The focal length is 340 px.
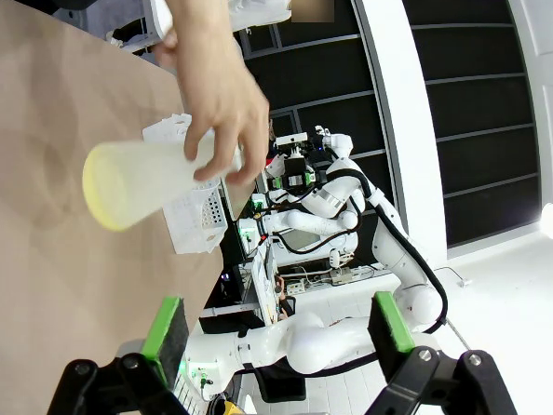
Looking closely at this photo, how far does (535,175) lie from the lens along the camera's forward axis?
15.141 ft

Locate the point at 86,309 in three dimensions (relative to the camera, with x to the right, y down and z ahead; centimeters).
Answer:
(-23.1, 12.3, 35.0)

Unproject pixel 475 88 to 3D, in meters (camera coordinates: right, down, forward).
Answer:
(2.919, -1.752, 4.142)

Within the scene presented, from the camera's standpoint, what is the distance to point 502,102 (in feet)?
13.83

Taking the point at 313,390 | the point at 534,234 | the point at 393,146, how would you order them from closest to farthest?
the point at 313,390 < the point at 393,146 < the point at 534,234

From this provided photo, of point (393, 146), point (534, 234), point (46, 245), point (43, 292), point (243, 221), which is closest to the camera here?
point (43, 292)

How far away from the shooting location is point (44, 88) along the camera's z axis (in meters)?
0.33

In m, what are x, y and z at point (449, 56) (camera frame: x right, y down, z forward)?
(2.434, -2.142, 3.991)

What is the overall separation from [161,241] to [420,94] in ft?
14.05

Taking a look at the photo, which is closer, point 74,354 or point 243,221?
point 74,354

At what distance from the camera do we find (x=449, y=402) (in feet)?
0.31

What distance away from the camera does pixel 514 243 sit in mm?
4687

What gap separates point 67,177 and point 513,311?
4.74 m

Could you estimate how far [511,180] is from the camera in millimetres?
4597

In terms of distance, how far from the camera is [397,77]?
392.1 centimetres

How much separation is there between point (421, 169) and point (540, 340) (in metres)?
2.77

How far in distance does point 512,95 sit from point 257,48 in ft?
13.07

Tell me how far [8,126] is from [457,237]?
18.309ft

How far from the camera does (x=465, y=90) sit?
4144mm

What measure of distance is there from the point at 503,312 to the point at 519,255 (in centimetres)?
143.3

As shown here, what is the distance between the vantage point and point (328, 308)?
4.61m

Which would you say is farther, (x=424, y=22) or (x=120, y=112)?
(x=424, y=22)

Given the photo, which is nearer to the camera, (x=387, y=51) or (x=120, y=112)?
(x=120, y=112)
